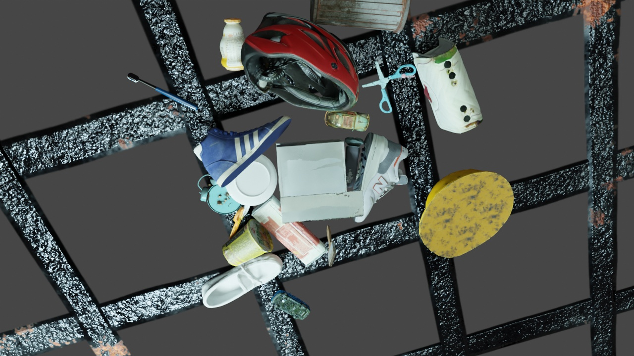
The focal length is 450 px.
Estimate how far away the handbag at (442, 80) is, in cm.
105.7
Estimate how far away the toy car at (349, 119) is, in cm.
111.0
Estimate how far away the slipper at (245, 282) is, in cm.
125.3
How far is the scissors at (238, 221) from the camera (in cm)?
119.5
